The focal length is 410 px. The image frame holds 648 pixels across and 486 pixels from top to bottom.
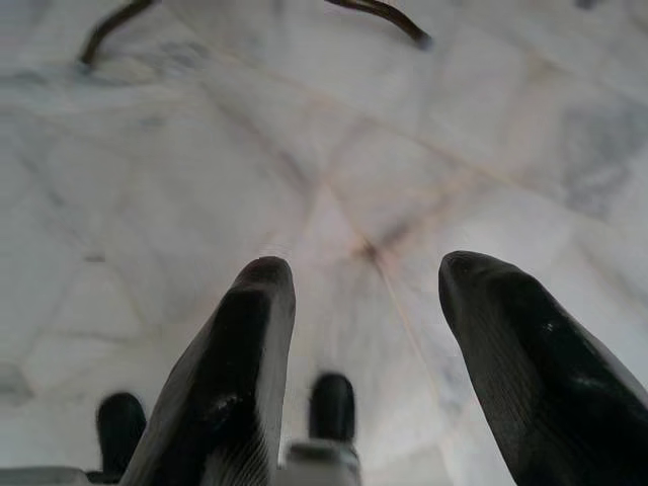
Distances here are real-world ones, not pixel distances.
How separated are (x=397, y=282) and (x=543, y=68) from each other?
1.754ft

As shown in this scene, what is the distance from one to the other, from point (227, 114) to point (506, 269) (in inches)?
31.33

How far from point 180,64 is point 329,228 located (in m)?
0.47

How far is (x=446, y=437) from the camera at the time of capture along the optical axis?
62.0cm

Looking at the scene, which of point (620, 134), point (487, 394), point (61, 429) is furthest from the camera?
point (620, 134)

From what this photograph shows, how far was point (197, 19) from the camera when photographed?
2.760ft

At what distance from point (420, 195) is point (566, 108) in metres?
0.35

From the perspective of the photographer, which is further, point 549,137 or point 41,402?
point 549,137

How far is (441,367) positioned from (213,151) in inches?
22.34

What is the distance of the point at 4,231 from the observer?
0.77m

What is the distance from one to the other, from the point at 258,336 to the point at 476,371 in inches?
1.86

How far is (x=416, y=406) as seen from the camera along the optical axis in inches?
24.91

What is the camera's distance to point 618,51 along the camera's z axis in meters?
0.81

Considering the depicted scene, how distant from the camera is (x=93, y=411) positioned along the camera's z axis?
0.62m

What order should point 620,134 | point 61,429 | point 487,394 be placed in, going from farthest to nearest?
1. point 620,134
2. point 61,429
3. point 487,394

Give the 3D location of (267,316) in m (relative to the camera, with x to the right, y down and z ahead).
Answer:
(-0.009, 0.013, 0.069)

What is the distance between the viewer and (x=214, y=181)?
773mm

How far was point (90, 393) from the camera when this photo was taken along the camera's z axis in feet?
2.06

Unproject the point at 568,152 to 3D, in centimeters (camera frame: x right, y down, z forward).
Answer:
(46.7, -16.4, 76.8)

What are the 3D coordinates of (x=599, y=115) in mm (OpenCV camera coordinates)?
(537, -238, 782)

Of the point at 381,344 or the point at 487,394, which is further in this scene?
the point at 381,344

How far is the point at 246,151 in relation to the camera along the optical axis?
0.78 meters

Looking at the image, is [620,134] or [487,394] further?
[620,134]
